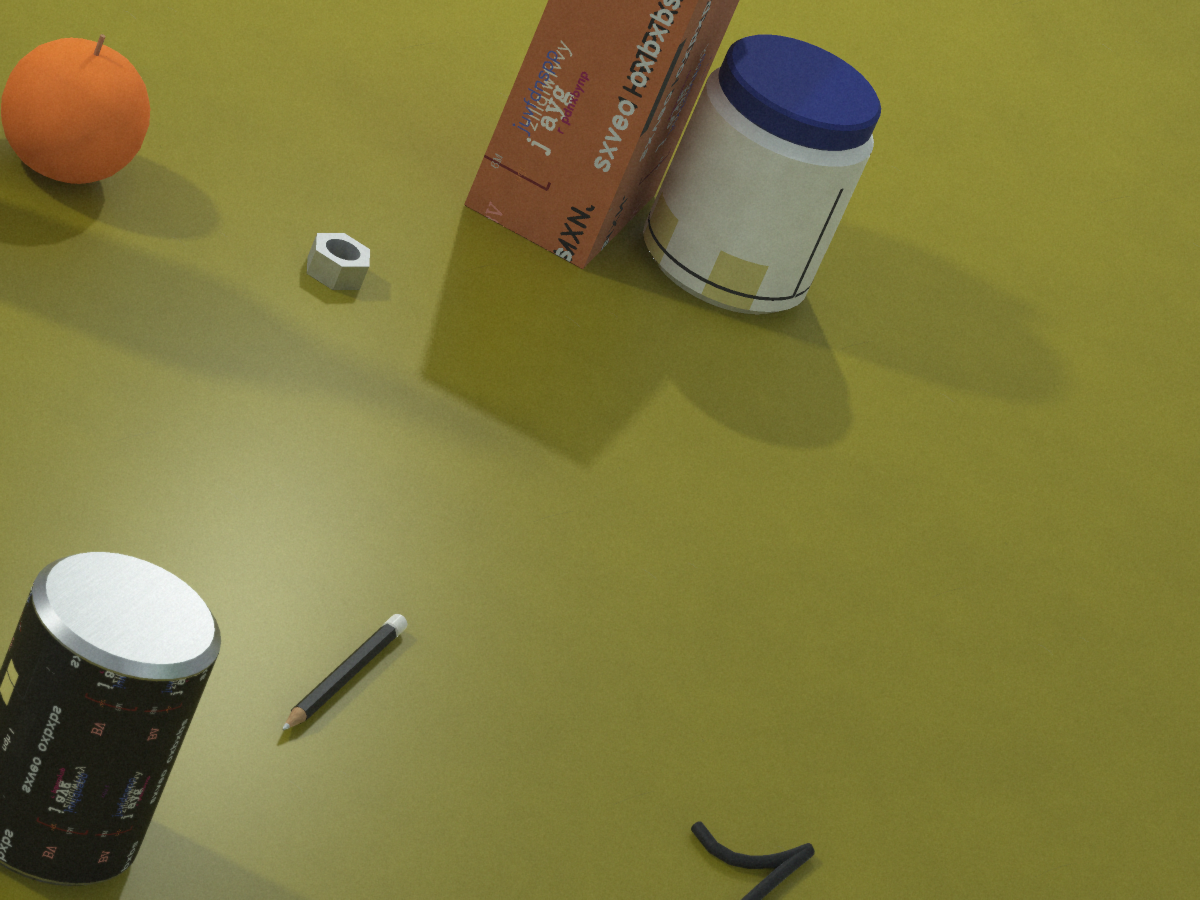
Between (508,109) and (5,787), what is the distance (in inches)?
24.38

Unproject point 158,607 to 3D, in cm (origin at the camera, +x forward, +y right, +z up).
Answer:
(211.7, -16.6, -5.9)

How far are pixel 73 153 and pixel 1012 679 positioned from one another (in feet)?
1.576

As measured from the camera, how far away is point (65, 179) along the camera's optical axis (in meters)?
2.540

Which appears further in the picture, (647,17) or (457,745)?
(647,17)

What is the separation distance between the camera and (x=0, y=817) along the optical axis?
2126mm

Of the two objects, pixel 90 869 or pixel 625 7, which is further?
pixel 625 7

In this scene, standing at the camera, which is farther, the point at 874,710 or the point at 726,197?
the point at 726,197

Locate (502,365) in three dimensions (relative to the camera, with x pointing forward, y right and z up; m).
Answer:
(2.564, -0.044, 0.038)

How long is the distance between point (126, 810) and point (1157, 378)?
809mm

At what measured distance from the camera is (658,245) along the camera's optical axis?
267.7 centimetres

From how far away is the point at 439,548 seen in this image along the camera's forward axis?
242.3 centimetres

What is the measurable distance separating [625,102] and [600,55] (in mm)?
25

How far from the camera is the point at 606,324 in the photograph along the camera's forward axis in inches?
103.40

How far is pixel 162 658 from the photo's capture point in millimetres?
2091

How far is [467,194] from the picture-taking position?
267.9cm

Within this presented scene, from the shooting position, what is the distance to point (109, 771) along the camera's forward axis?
210.8 centimetres
